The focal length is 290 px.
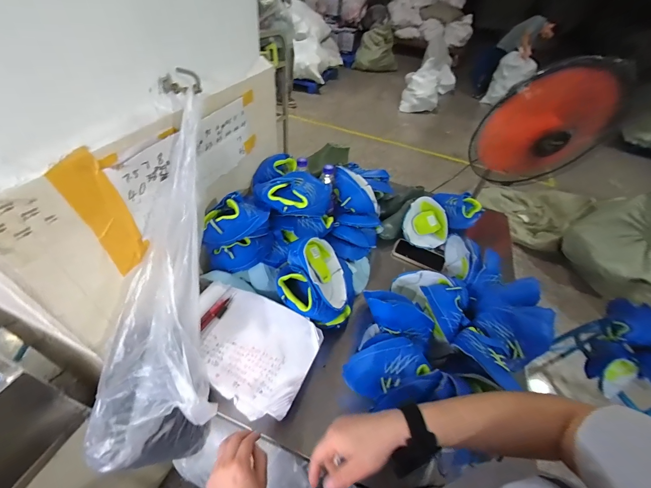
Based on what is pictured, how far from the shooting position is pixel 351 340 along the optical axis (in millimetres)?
715

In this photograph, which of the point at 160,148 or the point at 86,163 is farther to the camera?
the point at 160,148

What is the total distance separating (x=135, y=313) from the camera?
0.46 m

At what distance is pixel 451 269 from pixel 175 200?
0.76 meters

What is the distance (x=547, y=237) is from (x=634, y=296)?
540 millimetres

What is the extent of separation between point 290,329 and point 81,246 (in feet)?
1.25

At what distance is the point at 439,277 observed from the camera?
730 mm

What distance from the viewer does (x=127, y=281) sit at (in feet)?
1.66

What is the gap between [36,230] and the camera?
355 mm

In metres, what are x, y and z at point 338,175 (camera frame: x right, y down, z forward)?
(0.037, -0.197, 0.841)

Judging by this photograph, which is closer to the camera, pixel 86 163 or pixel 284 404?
pixel 86 163

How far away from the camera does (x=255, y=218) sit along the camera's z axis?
0.61 metres

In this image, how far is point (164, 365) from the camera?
0.39m

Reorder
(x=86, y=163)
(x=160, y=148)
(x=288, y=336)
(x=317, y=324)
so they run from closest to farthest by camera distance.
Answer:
(x=86, y=163)
(x=160, y=148)
(x=288, y=336)
(x=317, y=324)

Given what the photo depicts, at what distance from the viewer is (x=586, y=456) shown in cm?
28.1

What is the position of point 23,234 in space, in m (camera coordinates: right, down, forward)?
(-0.355, -0.011, 0.342)

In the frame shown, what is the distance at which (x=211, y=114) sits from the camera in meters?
0.56

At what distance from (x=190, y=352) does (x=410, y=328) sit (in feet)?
1.37

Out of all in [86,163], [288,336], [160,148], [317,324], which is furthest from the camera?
[317,324]

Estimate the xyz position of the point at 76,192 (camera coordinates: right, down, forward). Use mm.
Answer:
(-331, -68, 386)

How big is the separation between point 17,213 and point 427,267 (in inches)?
34.26

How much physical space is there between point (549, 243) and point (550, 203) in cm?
38.6

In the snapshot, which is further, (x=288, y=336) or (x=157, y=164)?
(x=288, y=336)
